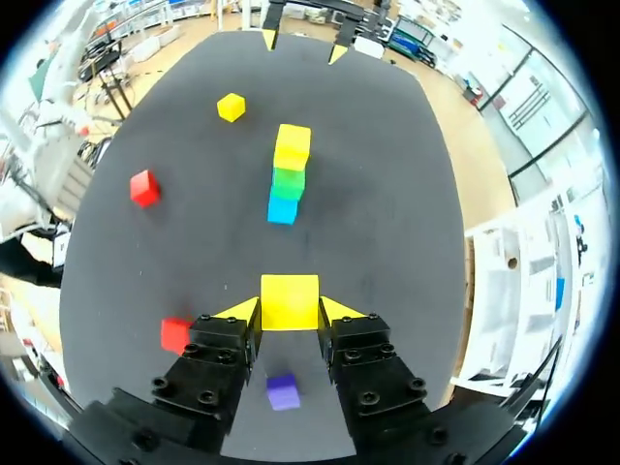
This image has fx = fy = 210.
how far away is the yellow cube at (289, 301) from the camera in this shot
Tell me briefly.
Roughly 10.5 centimeters.

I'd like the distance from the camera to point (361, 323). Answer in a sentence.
Point (361, 323) sits about 7.8 centimeters away.

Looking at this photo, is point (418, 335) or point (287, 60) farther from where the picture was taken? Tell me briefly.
Farther: point (287, 60)

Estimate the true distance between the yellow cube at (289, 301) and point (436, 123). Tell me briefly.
Best guess: 53.5 centimeters.

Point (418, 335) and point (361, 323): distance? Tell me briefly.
approx 22.8 centimeters

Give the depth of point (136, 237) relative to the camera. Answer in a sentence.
That's 20.4 centimeters.

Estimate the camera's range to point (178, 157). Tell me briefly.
24.6 centimeters or so.

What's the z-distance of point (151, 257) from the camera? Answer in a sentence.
The depth is 20.2 centimeters.

